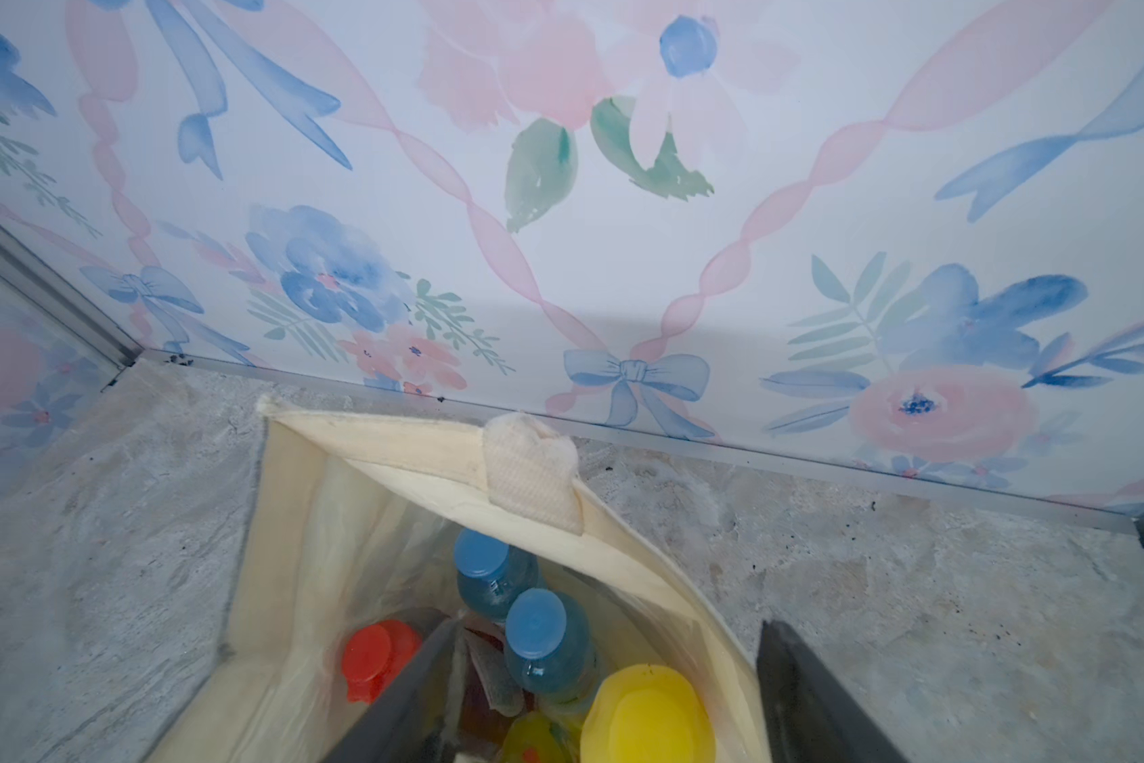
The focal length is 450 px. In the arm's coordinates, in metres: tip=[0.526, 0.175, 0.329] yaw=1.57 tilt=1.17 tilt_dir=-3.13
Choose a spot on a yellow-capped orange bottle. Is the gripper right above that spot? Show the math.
Yellow-capped orange bottle: at (647, 726)
Spot straight below the gripper: (630, 707)
Error right in the picture ~ 0.006 m
Error up in the picture ~ -0.005 m
Picture right, in the arm's axes = (cos(yaw), sin(yaw)) = (cos(1.57), sin(1.57)) = (0.001, 1.000)
Picture up, in the arm's axes = (-sin(yaw), cos(yaw)) = (-1.000, 0.001)
Move = error right * picture right + error up * picture up = 0.006 * (0.001, 1.000) + (-0.005) * (-1.000, 0.001) = (0.005, 0.006) m
New position = tip + move = (0.526, 0.175) + (0.005, 0.006) = (0.531, 0.181) m
Distance to move = sqrt(0.005**2 + 0.006**2) = 0.008 m
Lined up (within 0.02 m)? 0.008 < 0.02, so yes
